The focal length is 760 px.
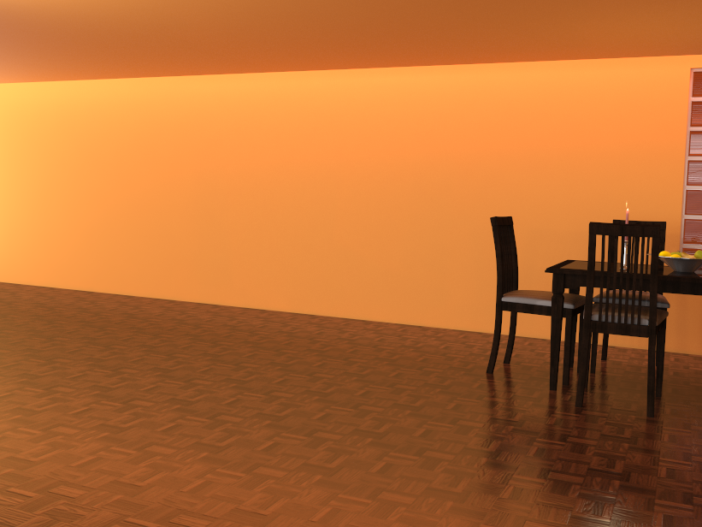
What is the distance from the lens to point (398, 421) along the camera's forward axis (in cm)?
298

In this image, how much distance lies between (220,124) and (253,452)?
3777 mm

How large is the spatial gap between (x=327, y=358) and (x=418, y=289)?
1.37 metres

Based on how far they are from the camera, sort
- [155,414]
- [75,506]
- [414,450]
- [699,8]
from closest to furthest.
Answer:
1. [75,506]
2. [414,450]
3. [155,414]
4. [699,8]

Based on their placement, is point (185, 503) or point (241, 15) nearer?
point (185, 503)

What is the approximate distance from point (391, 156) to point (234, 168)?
1287 mm

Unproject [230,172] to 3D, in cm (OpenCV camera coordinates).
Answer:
(-93, -70, 585)

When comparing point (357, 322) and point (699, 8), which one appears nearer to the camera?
point (699, 8)

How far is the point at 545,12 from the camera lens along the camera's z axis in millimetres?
3327

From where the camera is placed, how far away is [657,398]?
11.5ft

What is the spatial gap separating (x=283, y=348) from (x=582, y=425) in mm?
1852

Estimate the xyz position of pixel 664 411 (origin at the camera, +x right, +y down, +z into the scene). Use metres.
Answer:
(1.34, 0.63, 3.27)

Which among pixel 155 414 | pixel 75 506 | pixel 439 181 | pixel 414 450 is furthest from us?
pixel 439 181

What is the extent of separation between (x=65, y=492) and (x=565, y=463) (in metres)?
1.59

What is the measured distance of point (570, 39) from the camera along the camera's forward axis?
3.86 metres

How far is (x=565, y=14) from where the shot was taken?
11.0 ft

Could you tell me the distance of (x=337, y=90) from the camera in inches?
214

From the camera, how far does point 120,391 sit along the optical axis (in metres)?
3.27

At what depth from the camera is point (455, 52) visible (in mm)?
4284

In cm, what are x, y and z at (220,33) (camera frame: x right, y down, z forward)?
(-70, -122, 399)

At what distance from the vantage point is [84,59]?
4.92 metres

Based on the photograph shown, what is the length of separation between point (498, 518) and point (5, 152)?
609cm

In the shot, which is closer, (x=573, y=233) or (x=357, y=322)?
(x=573, y=233)
